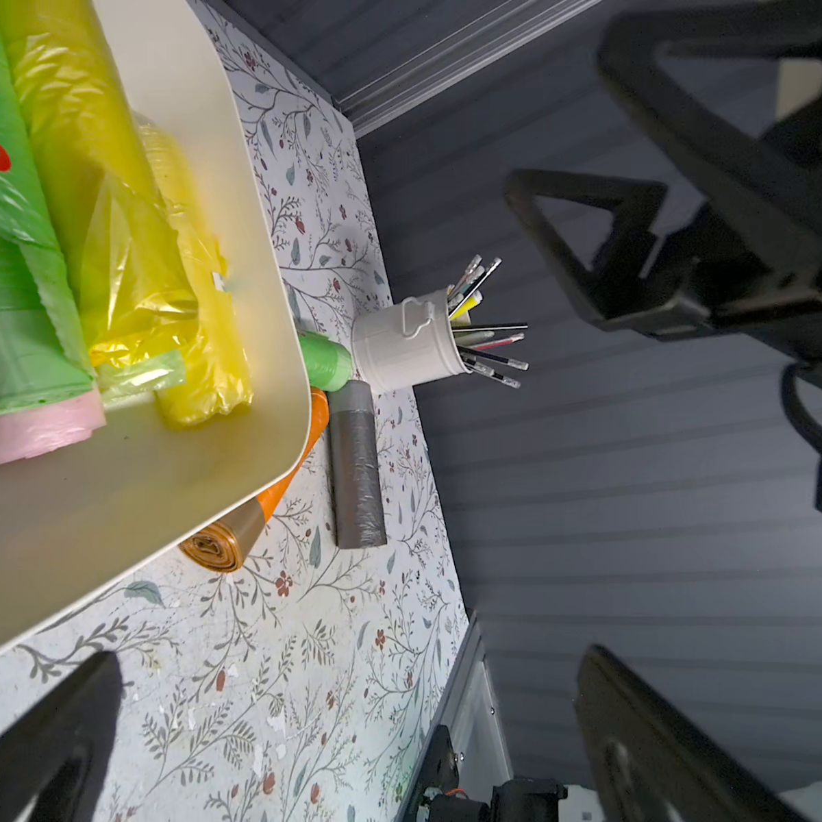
TCP centering move for the yellow roll seen at column 133, row 292 (cm): 7.7 left and 4.8 up
end effector approach offset of the yellow roll seen at column 133, row 292 (cm): 10.7
sideways move to the grey roll seen at column 353, row 435 (cm): 0.8 right
gripper advance to level with the grey roll seen at column 353, row 435 (cm): 30.4
